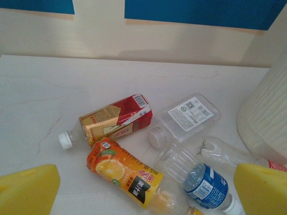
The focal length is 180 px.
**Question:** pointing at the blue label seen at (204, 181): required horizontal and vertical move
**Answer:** 9.4cm to the right, then 15.4cm down

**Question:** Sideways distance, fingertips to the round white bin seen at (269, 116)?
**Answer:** 23.8cm to the right

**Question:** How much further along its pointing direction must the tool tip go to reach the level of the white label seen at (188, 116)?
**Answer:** 25.9cm

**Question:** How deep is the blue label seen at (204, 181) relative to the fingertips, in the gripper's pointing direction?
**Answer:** 13.0cm

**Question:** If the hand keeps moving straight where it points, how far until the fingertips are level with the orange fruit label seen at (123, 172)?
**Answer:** 13.5cm

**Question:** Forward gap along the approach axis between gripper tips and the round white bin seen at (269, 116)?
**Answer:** 22.7cm

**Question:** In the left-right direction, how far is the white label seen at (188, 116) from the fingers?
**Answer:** 9.1cm to the right

